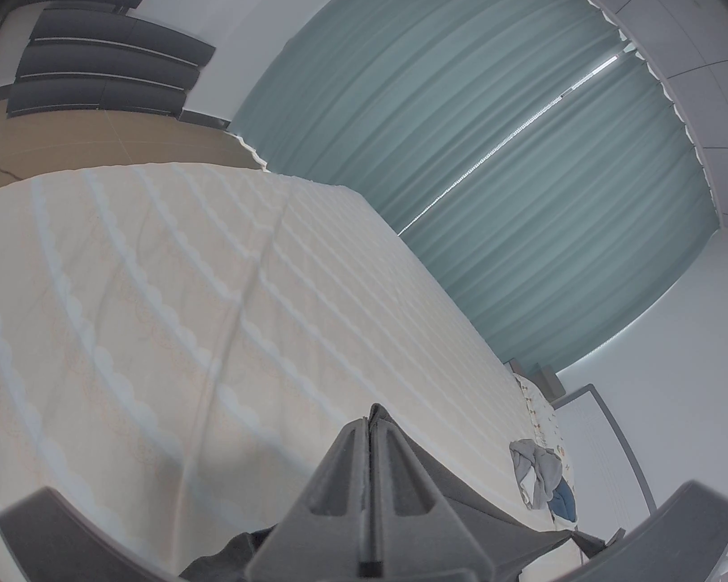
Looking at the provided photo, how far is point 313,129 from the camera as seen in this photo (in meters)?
1.430

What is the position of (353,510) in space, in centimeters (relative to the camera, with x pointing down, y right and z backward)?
(5.6, -0.3, -4.4)

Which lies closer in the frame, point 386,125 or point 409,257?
point 409,257

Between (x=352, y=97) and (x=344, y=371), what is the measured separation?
5.559 ft

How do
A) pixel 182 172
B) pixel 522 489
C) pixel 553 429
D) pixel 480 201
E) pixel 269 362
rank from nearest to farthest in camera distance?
pixel 269 362 < pixel 182 172 < pixel 522 489 < pixel 553 429 < pixel 480 201

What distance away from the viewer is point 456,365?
0.653 metres

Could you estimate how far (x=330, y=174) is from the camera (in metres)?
1.509

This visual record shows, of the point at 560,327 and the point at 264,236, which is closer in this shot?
the point at 264,236

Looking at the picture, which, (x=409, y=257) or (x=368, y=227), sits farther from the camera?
(x=409, y=257)

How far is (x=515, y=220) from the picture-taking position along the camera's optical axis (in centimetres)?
125.2

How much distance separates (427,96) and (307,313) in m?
1.551

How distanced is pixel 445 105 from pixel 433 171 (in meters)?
0.432

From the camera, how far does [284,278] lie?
0.356 m

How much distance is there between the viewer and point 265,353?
247 millimetres

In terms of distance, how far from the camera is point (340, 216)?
29.38 inches

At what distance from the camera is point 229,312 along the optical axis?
0.801 ft

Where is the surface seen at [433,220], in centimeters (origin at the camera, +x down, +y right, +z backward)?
(-44.9, 43.9, -140.6)

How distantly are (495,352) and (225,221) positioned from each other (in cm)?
187.1

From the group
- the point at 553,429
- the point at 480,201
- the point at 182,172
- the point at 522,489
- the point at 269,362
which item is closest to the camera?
the point at 269,362

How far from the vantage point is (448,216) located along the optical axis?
1374 millimetres

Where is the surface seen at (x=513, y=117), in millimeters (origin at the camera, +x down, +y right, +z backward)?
(-1045, 876, -1041)

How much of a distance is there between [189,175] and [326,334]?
0.360 metres

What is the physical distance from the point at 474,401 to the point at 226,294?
26.19 inches
